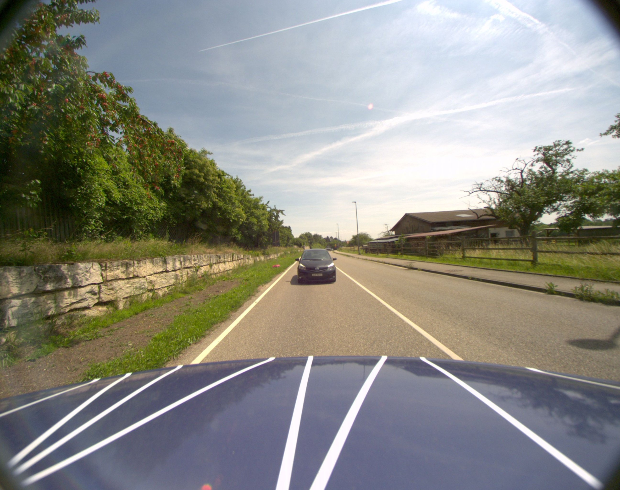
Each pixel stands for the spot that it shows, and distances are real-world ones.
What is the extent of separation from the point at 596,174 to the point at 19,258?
26.0 meters

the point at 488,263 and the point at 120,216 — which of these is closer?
the point at 120,216

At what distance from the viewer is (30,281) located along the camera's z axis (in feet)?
12.8

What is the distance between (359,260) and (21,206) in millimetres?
23062

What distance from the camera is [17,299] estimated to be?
3.71 metres

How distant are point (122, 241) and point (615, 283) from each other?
50.8ft

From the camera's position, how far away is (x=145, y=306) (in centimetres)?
628

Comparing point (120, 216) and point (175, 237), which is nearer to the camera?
point (120, 216)

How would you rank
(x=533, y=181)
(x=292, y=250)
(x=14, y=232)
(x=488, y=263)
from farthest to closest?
(x=292, y=250)
(x=533, y=181)
(x=488, y=263)
(x=14, y=232)

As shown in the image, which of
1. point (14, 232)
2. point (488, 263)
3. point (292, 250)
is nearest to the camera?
point (14, 232)

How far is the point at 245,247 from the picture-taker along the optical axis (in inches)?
966

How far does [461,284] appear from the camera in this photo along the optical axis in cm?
866

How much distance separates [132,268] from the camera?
6.13m

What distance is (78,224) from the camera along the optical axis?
260 inches

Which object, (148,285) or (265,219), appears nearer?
(148,285)

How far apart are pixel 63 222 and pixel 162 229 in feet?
14.4

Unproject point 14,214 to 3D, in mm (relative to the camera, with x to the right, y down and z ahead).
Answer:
(-5846, -651, 4294)

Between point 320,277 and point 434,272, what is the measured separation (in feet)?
20.0

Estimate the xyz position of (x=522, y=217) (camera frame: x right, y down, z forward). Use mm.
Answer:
(19405, -2707, 19965)

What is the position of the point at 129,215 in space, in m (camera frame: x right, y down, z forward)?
(-6.47, -1.14, 7.76)

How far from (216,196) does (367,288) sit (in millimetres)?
10329

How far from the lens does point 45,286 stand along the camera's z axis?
4.10 m

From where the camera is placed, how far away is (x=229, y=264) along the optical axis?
44.5 feet
